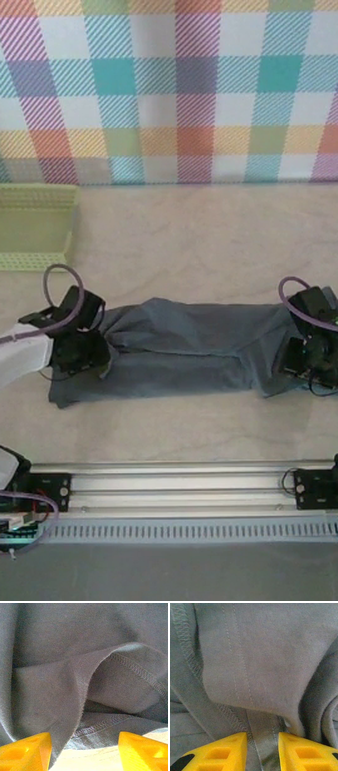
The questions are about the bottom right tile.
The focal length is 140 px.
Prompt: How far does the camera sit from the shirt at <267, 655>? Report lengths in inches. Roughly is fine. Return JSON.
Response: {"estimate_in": 3}

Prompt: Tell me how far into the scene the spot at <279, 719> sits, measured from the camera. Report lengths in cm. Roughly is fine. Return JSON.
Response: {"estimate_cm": 10}

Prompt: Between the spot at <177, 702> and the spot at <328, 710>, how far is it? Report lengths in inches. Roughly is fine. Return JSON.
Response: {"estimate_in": 4}

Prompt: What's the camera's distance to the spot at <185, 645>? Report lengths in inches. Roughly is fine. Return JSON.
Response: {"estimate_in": 3}

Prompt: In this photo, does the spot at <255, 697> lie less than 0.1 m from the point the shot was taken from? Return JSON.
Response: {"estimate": true}

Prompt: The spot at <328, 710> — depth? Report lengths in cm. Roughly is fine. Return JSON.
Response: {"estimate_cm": 7}

